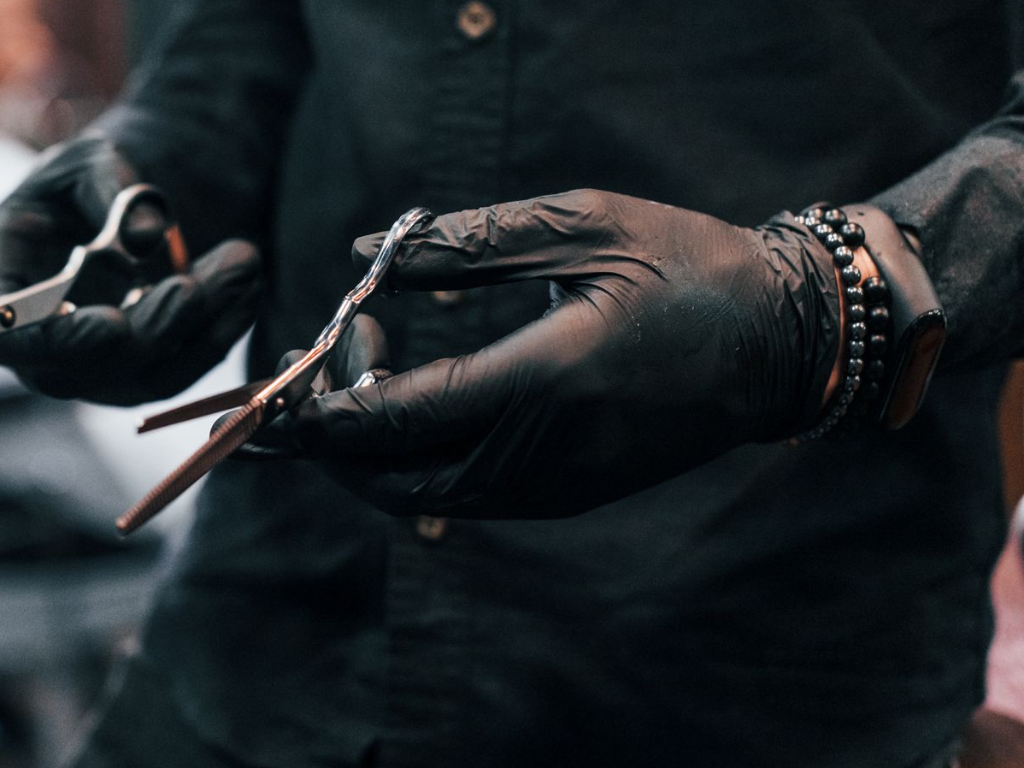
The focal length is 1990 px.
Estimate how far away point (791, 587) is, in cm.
64.3
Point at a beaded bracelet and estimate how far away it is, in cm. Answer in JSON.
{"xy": [854, 317], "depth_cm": 56.5}
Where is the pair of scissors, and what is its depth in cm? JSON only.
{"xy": [69, 288], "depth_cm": 69.4}
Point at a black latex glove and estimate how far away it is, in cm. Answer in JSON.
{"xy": [586, 367], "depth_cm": 52.9}
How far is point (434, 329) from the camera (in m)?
0.687
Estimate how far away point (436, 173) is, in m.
0.684
